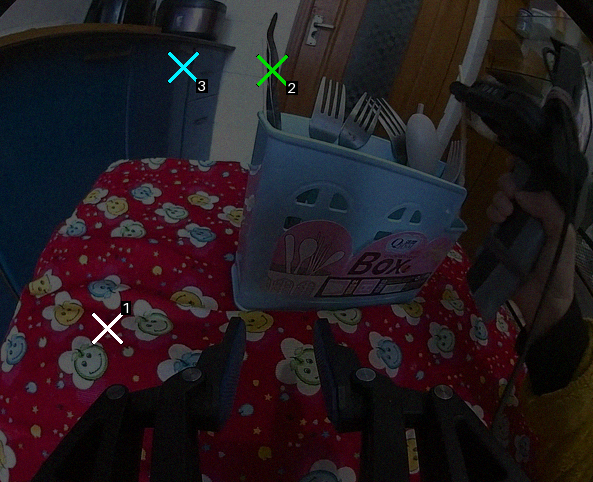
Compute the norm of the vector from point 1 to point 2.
0.205 m
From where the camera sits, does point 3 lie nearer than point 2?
no
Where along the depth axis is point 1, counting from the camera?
0.139 m
